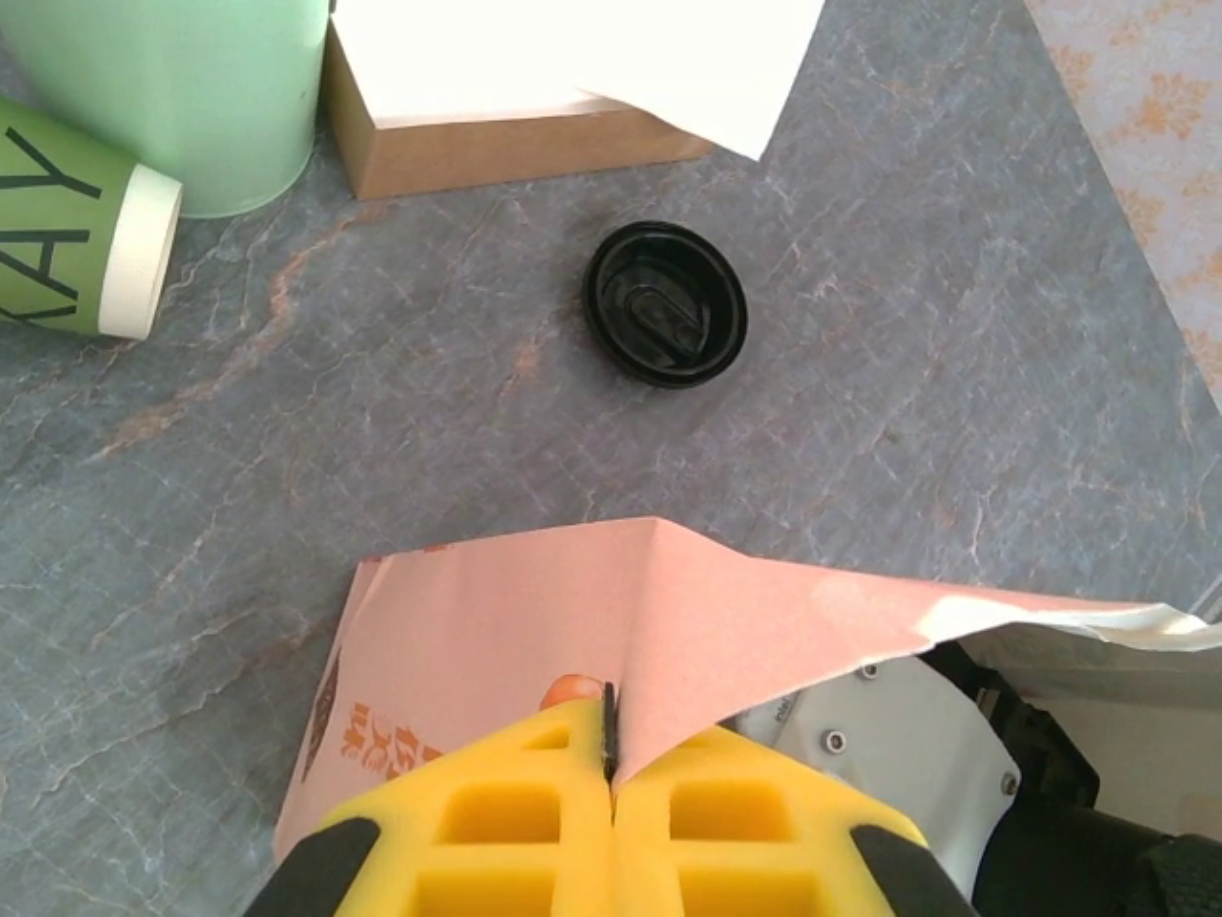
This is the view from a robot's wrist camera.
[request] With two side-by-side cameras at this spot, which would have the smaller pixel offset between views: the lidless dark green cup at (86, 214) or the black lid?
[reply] The black lid
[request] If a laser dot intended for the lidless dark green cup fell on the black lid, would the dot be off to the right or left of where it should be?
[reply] Right
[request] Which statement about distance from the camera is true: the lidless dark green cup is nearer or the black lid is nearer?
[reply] The lidless dark green cup is nearer
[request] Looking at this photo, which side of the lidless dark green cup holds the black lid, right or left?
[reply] Right
